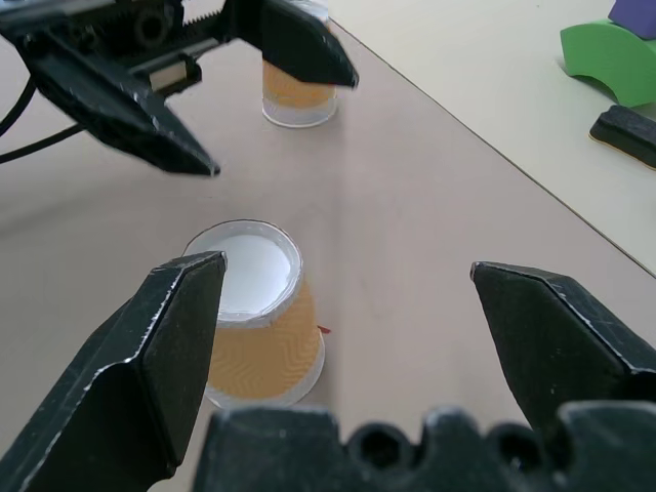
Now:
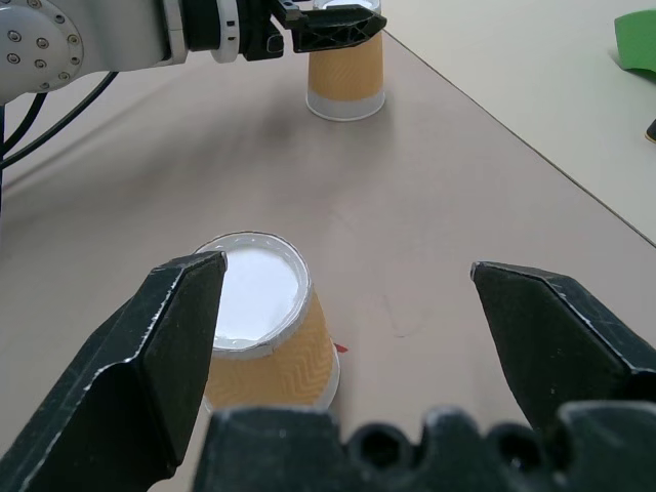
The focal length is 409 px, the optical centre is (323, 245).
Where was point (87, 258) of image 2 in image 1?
[72, 254]
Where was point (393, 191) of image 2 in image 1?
[366, 186]
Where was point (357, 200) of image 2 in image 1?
[333, 195]
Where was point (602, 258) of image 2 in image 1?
[554, 243]
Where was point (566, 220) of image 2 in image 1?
[522, 211]
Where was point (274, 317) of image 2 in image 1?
[270, 293]
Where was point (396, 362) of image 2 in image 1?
[375, 340]
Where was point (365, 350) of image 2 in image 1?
[347, 330]
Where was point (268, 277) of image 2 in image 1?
[262, 259]
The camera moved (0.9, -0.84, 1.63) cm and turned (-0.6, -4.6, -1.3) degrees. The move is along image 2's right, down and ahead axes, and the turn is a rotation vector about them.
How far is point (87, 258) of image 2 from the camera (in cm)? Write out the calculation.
In image 1: (72, 254)
Lens distortion: small
Corrected for the turn = (72, 254) rotated by (0.6, 4.6, 1.3) degrees = (115, 244)
Shift in x = 115 - 87 = 28 px
Pixels from centre = 115 - 323 = -208 px
Depth = (focal length · move right - pixels from centre · move ahead) / shift = (409 · 0.9 - (-208) · 1.63) / 28 = (368.1 - (-339.04)) / 28 = 707.14 / 28 = 25.3 cm
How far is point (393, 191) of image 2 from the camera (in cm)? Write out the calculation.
In image 1: (366, 186)
Lens distortion: small
Corrected for the turn = (366, 186) rotated by (0.6, 4.6, 1.3) degrees = (401, 182)
Shift in y = 182 - 191 = -9 px, too small to triangulate
Estimated depth ≈ 29.5 cm
